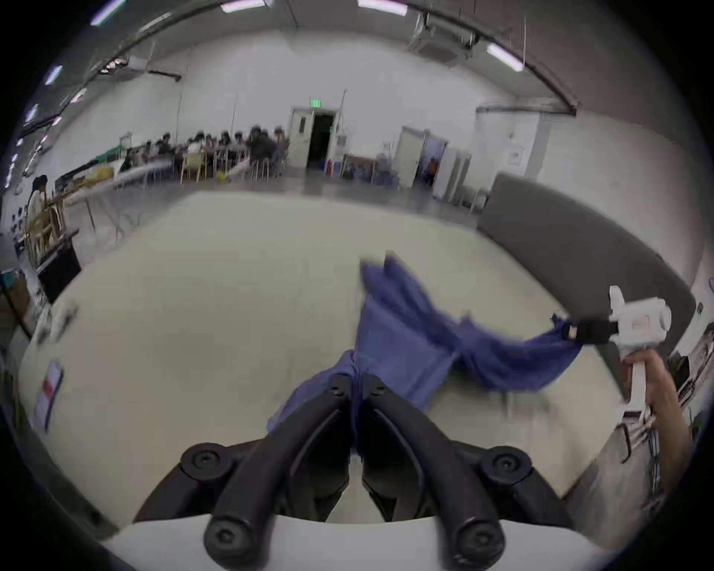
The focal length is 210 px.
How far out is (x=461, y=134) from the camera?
18.231ft

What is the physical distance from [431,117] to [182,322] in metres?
8.044

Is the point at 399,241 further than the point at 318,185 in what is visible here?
No

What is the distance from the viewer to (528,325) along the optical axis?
0.535 meters

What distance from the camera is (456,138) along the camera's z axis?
5673 millimetres

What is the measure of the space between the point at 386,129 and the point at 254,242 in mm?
7093

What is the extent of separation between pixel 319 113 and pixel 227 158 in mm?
3394

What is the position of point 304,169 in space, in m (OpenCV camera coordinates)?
(-1.636, -3.651, 5.811)

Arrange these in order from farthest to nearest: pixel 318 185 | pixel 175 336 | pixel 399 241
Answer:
pixel 318 185
pixel 399 241
pixel 175 336

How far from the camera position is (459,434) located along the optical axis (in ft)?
0.825

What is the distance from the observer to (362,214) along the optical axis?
3.331 feet

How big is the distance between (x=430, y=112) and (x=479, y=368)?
7.950 meters

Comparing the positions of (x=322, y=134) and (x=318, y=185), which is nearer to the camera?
(x=318, y=185)

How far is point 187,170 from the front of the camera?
3523mm

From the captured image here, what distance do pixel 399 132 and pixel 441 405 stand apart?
7.551m

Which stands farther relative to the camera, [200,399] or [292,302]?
[292,302]

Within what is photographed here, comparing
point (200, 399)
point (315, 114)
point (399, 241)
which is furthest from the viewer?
point (315, 114)

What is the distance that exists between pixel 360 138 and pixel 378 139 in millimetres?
591

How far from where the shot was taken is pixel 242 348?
1.023 feet

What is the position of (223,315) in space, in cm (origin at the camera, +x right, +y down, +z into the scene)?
(-25.9, 5.7, 35.5)

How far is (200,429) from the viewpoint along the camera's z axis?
0.188 m

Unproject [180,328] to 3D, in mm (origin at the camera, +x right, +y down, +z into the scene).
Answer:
(-333, 79, 302)

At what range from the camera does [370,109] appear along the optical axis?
5.108 metres
